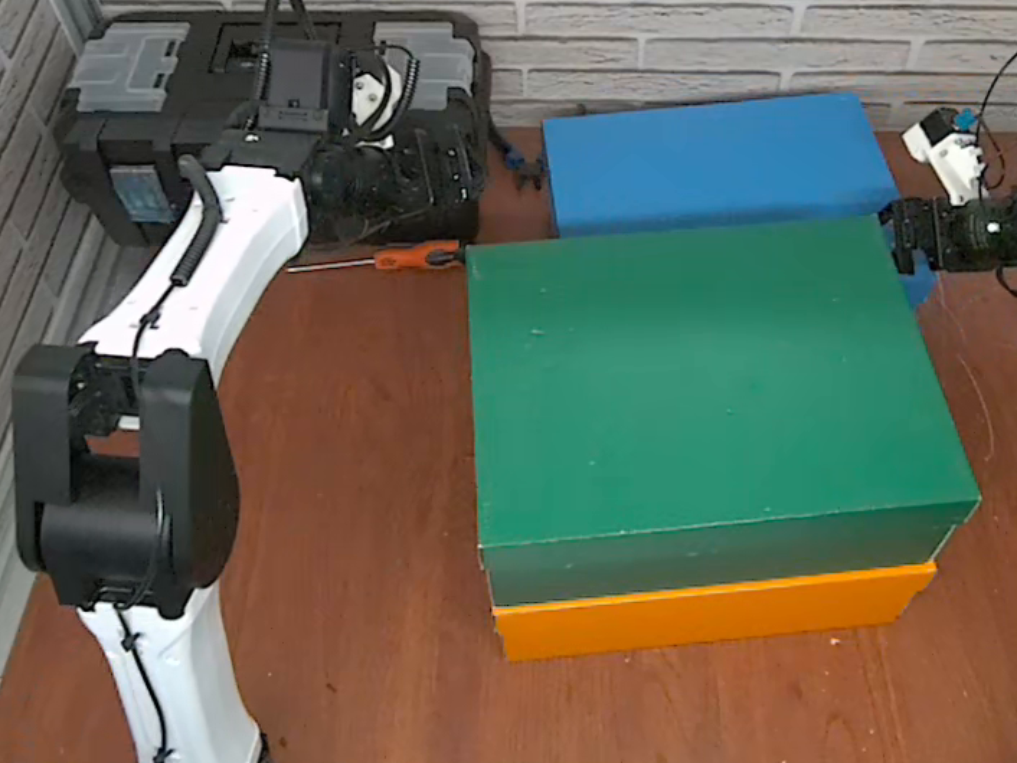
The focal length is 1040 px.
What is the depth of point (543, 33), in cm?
117.0
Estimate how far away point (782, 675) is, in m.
0.847
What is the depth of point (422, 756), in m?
0.810
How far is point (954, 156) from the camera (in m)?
0.935
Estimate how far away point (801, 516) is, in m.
0.688
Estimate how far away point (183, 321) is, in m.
0.545
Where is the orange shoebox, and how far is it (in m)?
(801, 603), 0.782 m
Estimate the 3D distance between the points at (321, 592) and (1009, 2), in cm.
92.0
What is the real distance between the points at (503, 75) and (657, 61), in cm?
17.9
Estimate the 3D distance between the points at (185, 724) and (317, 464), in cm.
37.6
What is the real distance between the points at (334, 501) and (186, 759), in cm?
33.8
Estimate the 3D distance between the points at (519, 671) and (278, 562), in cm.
23.2
